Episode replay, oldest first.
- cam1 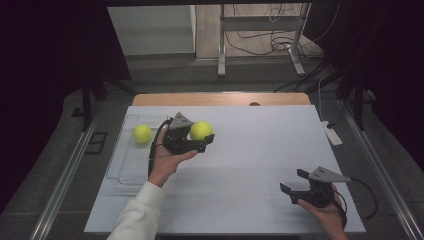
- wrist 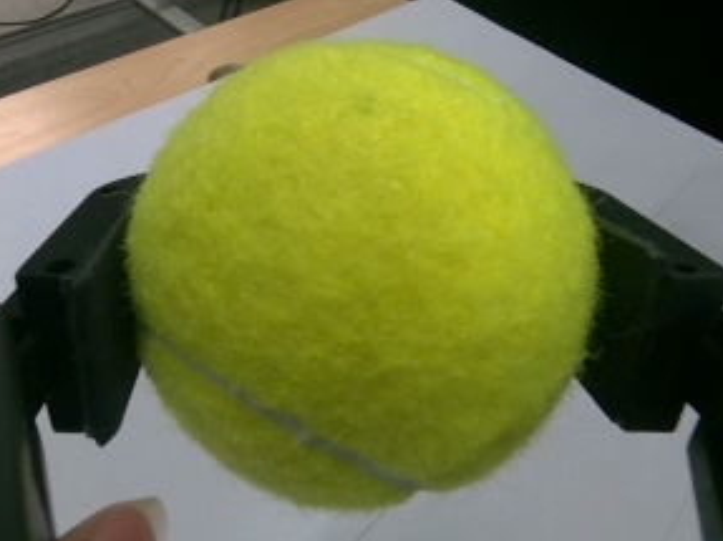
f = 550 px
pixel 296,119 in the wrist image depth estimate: 69 mm
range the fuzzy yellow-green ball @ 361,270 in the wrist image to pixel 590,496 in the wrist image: 245 mm
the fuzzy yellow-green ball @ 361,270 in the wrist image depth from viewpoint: 65 mm
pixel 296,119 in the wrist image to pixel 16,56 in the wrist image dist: 1846 mm
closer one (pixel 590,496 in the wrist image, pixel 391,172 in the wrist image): pixel 391,172 in the wrist image
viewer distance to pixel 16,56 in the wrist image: 1492 mm
